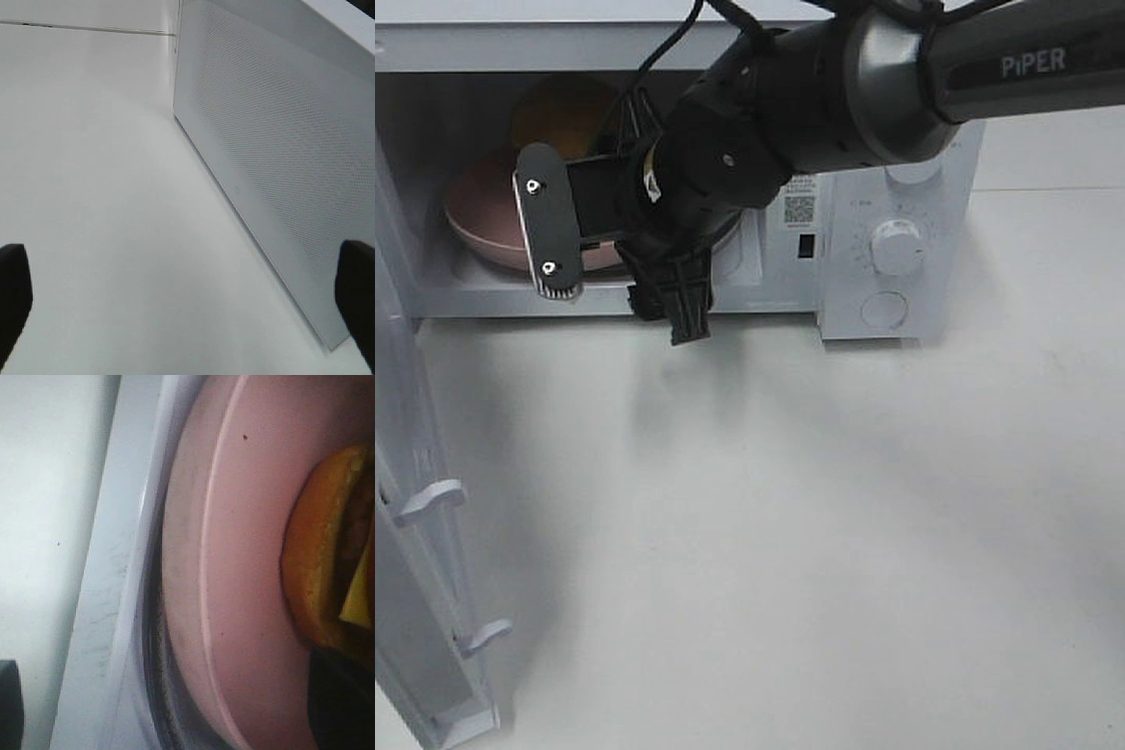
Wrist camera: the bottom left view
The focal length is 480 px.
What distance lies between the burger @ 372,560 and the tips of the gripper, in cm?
From the fingertips, the distance to the burger @ 372,560 comes to 12.0 cm.
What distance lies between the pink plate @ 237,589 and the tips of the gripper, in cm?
From the fingertips, the distance to the pink plate @ 237,589 comes to 10.1 cm.
